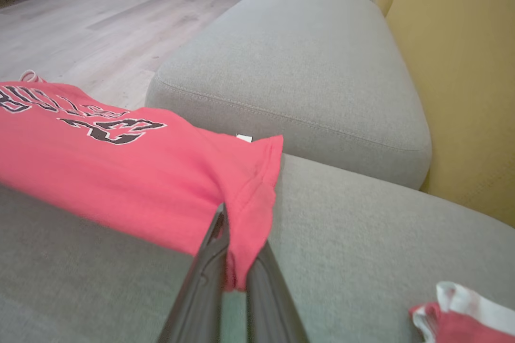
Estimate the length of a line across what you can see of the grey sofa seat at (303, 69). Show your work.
Real span ≈ 48.6 cm
Endpoints: (193, 39), (420, 102)
Span in the image = √((420 − 193)² + (102 − 39)²) = 236 px
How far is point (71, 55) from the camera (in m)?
1.128
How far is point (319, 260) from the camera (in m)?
0.190
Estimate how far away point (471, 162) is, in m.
0.354
